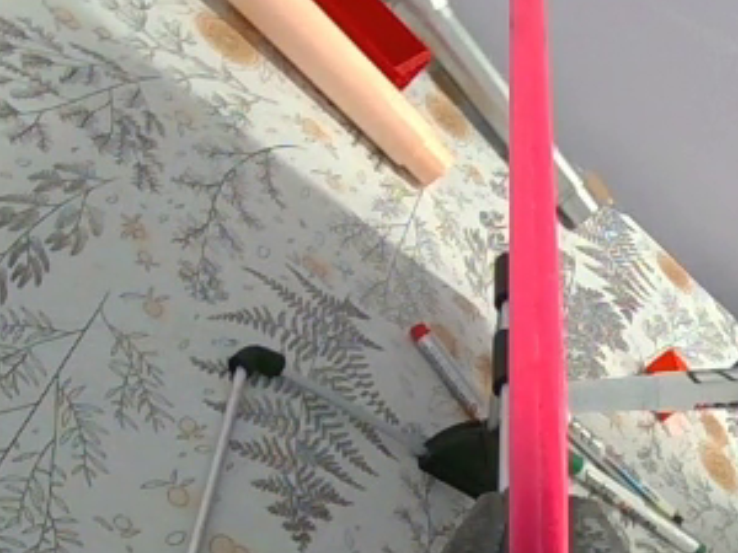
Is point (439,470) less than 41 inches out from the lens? Yes.
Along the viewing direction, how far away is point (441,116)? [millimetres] 745 millimetres.
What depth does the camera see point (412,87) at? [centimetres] 74.4 centimetres.
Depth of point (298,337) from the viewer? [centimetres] 49.1 centimetres.
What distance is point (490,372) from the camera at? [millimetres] 576 millimetres.
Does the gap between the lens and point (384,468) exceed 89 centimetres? No.
